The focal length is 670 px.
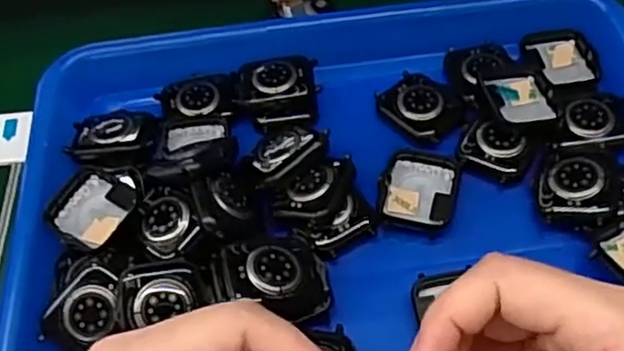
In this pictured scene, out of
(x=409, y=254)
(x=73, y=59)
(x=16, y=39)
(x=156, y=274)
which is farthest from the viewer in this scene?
(x=16, y=39)

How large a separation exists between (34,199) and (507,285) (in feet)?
0.760

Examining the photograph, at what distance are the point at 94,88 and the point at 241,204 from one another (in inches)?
5.07

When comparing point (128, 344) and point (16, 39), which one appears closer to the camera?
point (128, 344)

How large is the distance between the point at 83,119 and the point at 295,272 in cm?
16.1

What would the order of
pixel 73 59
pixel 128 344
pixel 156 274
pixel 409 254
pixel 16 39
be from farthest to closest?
pixel 16 39
pixel 73 59
pixel 409 254
pixel 156 274
pixel 128 344

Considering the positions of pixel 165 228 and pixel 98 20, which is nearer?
pixel 165 228

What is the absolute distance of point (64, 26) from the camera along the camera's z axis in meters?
1.731

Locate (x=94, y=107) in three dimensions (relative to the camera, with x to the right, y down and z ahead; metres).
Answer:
(-0.124, -0.039, 0.383)

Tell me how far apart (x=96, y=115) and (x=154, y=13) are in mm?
1570

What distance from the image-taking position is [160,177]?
0.318 meters

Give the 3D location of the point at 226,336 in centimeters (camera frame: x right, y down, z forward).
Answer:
(-2.5, 4.7, 19.5)

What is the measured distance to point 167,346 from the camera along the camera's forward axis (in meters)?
0.190

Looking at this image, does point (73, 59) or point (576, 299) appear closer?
point (576, 299)

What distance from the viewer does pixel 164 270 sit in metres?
0.292

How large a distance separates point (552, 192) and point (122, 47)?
24.9 centimetres

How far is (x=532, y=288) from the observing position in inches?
7.76

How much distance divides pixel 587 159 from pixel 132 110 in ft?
0.786

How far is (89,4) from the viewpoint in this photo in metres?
1.756

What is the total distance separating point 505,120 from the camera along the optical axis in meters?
0.336

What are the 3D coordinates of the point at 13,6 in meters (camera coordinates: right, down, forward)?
(-0.722, -0.407, 1.613)

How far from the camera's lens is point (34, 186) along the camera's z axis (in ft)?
1.078

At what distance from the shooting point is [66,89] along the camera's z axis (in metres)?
0.367
